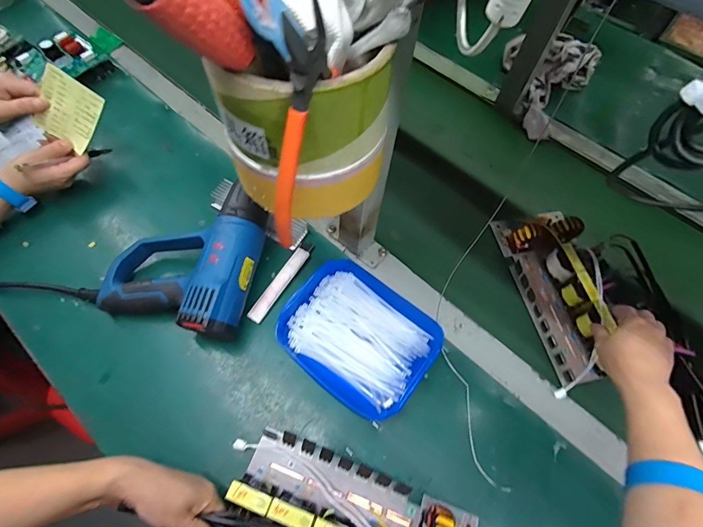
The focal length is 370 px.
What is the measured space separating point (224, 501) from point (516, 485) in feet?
1.096

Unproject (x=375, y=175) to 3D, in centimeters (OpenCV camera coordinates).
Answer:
(2.1, -7.7, 32.4)

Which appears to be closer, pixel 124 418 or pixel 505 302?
pixel 124 418

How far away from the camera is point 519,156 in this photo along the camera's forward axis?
688 millimetres

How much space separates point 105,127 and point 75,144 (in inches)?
4.34

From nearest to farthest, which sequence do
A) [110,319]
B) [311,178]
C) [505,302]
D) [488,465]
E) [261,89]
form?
1. [261,89]
2. [311,178]
3. [488,465]
4. [110,319]
5. [505,302]

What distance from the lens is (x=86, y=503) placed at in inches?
12.61

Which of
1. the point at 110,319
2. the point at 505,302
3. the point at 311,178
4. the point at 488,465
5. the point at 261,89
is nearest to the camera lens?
the point at 261,89

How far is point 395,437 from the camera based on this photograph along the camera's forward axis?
461 mm

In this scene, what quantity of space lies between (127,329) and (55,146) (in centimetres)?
29.3

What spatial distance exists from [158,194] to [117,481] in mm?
431

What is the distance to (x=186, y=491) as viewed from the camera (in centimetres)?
34.6

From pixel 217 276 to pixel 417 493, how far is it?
34.8 cm

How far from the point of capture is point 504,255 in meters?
0.589

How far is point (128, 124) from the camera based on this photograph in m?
0.663

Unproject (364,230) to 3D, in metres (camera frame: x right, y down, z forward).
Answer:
(0.019, -0.046, 0.516)

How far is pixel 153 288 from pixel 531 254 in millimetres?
553

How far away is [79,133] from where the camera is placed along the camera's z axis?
53.2 cm

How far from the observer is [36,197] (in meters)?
0.557

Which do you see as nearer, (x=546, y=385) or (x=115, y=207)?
(x=546, y=385)

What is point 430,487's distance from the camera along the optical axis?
438 mm

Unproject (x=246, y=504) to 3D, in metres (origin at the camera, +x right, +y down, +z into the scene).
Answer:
(-0.105, 0.242, 0.372)

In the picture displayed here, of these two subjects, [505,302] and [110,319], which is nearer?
[110,319]
